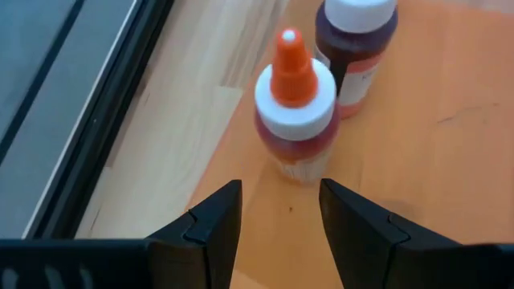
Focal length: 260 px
> With y pointing up, when moving the mouse from the darker bottle @ (356,40) to the orange-tipped bottle @ (295,112), is the vertical offset positive or negative?
Negative
> Is the darker bottle @ (356,40)'s pixel x-coordinate less than half the image width?
No
